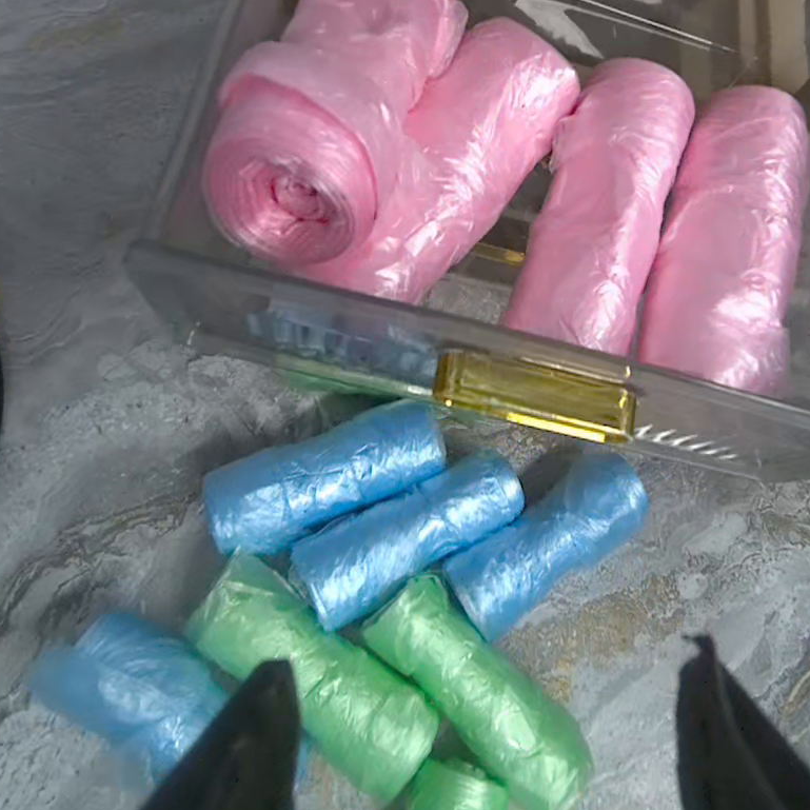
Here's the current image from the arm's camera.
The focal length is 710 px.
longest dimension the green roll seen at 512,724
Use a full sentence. The maximum extent of the green roll seen at 512,724 is roughly 104 mm.
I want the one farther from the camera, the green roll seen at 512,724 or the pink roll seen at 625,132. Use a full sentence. Given the green roll seen at 512,724 and the pink roll seen at 625,132, the farther one from the lens is the green roll.
